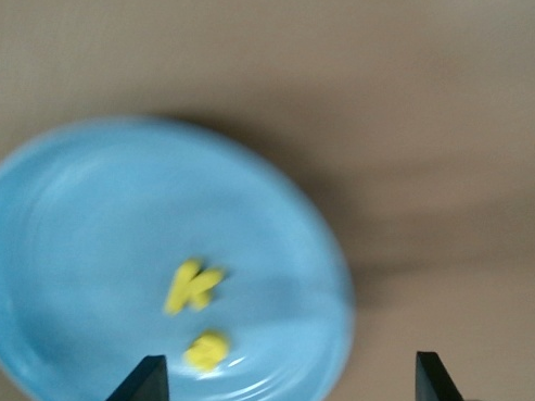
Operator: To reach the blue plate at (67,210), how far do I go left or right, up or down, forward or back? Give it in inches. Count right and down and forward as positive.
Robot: -4.7, -2.1, +2.2
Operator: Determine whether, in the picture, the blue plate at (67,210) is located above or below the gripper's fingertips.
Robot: above
